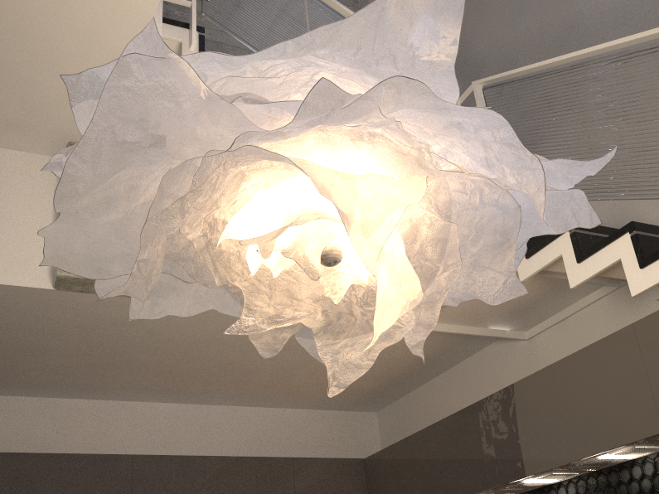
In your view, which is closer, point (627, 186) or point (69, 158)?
point (69, 158)

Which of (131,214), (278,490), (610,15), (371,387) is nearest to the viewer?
(131,214)

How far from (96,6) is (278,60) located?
225cm

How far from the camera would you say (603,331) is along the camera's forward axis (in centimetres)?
416

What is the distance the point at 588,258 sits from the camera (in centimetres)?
310

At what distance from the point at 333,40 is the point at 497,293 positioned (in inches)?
28.3

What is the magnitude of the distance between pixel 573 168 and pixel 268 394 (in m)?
4.57

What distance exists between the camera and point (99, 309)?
4038 mm

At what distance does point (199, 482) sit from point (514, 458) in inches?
88.6

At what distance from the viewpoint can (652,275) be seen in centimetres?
279

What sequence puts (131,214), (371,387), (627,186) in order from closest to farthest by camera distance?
1. (131,214)
2. (627,186)
3. (371,387)

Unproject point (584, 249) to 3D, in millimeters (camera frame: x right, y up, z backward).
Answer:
(1091, -14, -3163)

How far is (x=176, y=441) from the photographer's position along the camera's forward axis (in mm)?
5555

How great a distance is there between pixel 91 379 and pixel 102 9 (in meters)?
2.73

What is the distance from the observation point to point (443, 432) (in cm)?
482

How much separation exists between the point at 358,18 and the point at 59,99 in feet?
9.84

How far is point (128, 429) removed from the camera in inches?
214

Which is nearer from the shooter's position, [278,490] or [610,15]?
[610,15]

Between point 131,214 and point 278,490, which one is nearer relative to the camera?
point 131,214

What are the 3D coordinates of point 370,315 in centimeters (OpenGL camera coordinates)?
(9, -15, -163)

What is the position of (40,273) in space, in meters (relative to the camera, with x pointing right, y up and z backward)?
(-1.50, -0.14, -3.78)

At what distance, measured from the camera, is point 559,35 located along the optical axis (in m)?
4.87

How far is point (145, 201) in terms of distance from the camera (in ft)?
4.71
